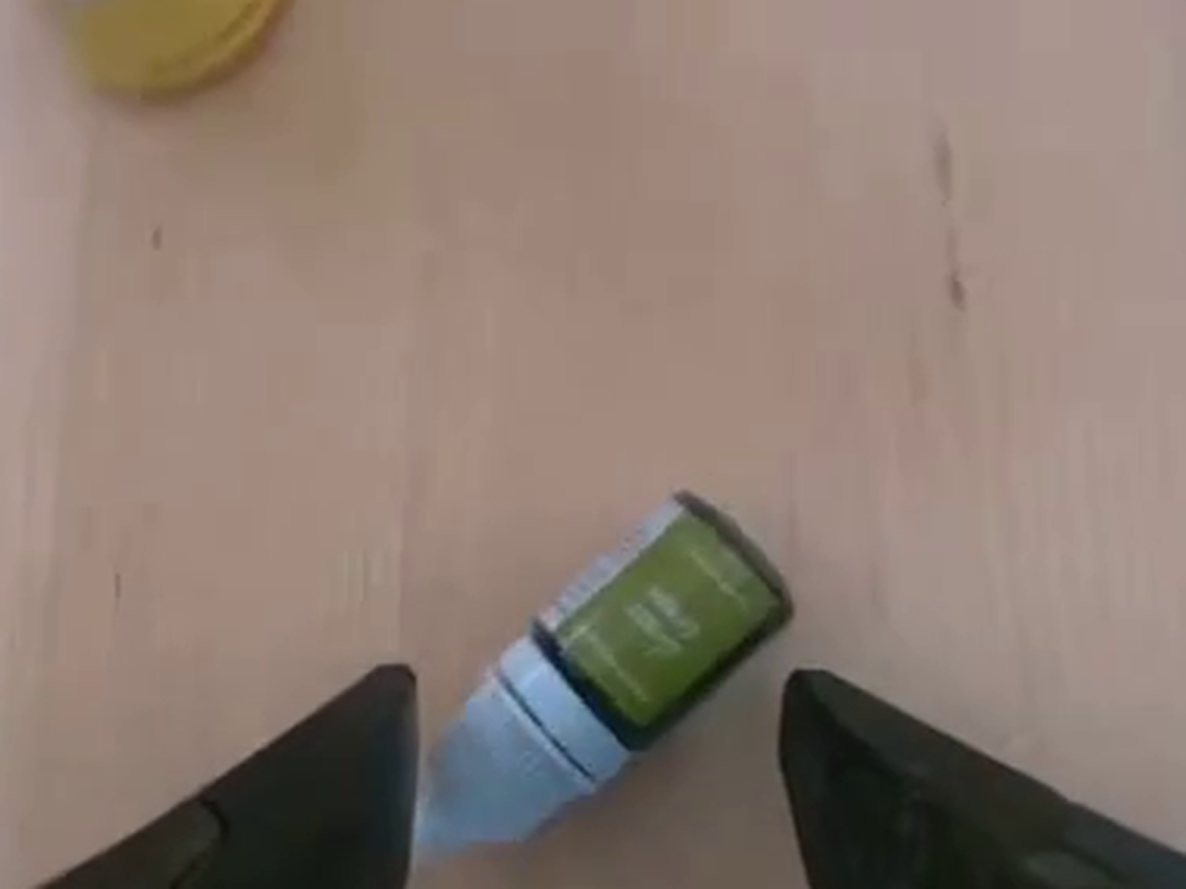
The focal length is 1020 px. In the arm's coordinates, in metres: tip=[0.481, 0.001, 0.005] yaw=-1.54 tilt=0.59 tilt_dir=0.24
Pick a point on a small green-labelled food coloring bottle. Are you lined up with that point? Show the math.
Small green-labelled food coloring bottle: pixel (639, 637)
Spot straight below the gripper: (615, 734)
Offset right in the picture ≈ 0.003 m
Offset up in the picture ≈ 0.009 m
Picture right, in the arm's axes = (cos(yaw), sin(yaw)) = (cos(-1.54), sin(-1.54)) = (0.031, -1.000)
Picture up, in the arm's axes = (-sin(yaw), cos(yaw)) = (1.000, 0.031)
Move = offset right × picture right + offset up × picture up = 0.003 × (0.031, -1.000) + 0.009 × (1.000, 0.031) = (0.009, -0.003) m
Goal = tip + move = (0.481, 0.001) + (0.009, -0.003) = (0.490, -0.002) m
Distance to move = √(0.009² + (-0.003)²) = 0.009 m
Lined up (within 0.02 m)? 0.009 < 0.02, so yes
